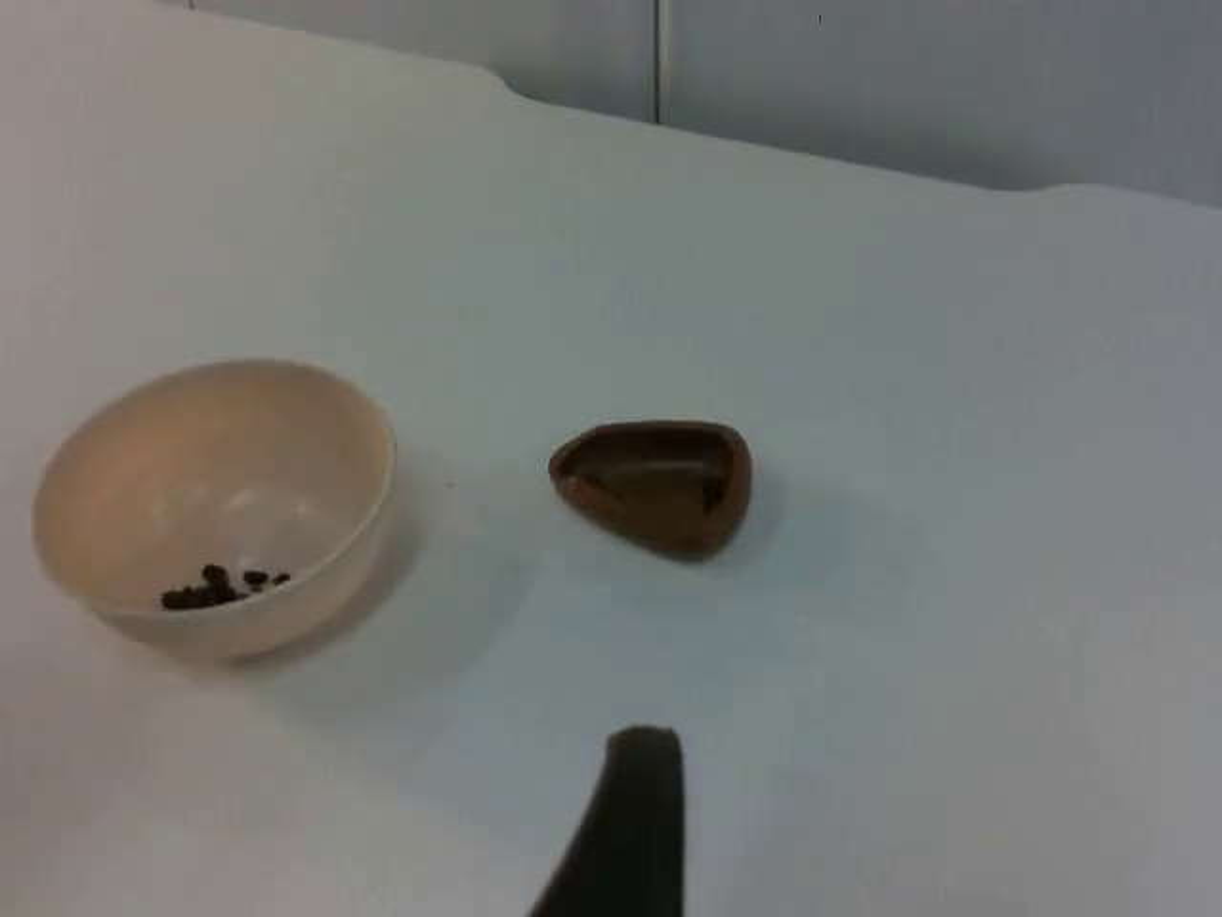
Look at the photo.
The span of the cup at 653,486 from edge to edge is 3.5 inches.
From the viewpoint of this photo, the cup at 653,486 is 21.4 inches away.
